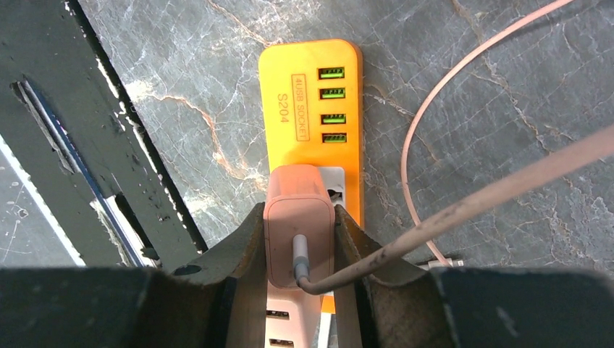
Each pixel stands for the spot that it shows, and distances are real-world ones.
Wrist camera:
What's the distance between pixel <220, 28> and pixel <58, 59>? No need to be exact. Answer in a sentence.
The direct distance between pixel <220, 28> and pixel <58, 59> works out to 12 cm.
Is pixel <211, 223> nearer the camera than pixel <220, 28>, or is it the reverse? Answer in a sentence.
Pixel <211, 223> and pixel <220, 28> differ in depth, and the closer of them is pixel <220, 28>.
Pixel <161, 263> and pixel <61, 331>: which of them is farther from the lens? Answer in a sentence.
Measured from the camera, the farther of pixel <161, 263> and pixel <61, 331> is pixel <161, 263>.
